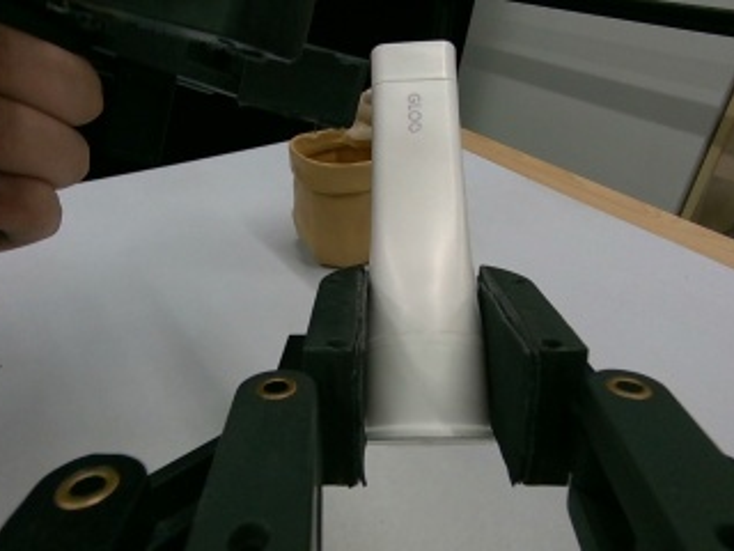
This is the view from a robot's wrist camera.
Prompt: Find a tan cup. Give the pixel, then the depth in centimetres. It may not be in the frame, in which case answer can't see it.
Response: (336, 196), 30cm

Prompt: Give a pixel on a tube, and its distance along the optical axis in centimetres. It may not be in the frame, in which case answer can't see it.
Response: (418, 216), 9cm

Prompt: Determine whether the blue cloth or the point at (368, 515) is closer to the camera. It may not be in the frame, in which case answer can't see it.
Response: can't see it

